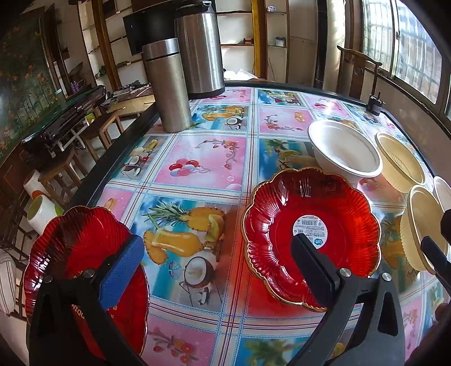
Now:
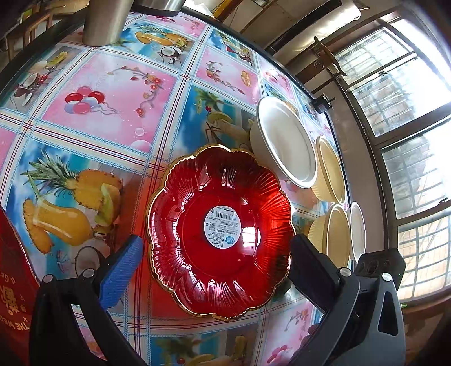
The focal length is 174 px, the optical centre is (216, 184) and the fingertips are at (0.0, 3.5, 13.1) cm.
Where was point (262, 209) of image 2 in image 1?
[342, 211]
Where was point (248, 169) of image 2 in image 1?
[318, 180]
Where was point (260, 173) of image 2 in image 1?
[331, 181]
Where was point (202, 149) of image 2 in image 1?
[275, 174]
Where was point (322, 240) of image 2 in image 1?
[410, 224]
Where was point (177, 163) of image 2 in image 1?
[259, 187]
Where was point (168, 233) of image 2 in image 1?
[262, 239]
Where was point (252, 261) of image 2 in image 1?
[343, 256]
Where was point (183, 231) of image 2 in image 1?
[276, 239]
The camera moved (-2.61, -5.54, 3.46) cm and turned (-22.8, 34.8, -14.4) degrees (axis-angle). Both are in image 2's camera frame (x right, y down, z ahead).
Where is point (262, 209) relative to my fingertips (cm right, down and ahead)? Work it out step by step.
Same point in image 1: (342, 211)
Lens distortion: too large to triangulate
Depth by eye ~ 19.3 cm
Right of the camera ~ 5.2 cm
Down from the camera ~ 2.9 cm
Offset = (right, down, depth) - fingertips = (5.2, 2.9, 19.3) - (0.0, 3.5, 13.1) = (5.2, -0.6, 6.2) cm
Between the fingers? no
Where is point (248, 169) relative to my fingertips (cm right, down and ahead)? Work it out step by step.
Same point in image 1: (318, 180)
Lens distortion: too large to triangulate
Depth by eye ~ 17.9 cm
Right of the camera = (x - centre x) * depth / focal length = (248 - 216) * 17.9 / 174 = 3.3 cm
Down from the camera = (y - centre y) * depth / focal length = (169 - 184) * 17.9 / 174 = -1.5 cm
Offset = (right, down, depth) - fingertips = (3.3, -1.5, 17.9) - (0.0, 3.5, 13.1) = (3.3, -5.0, 4.8) cm
Between the fingers? no
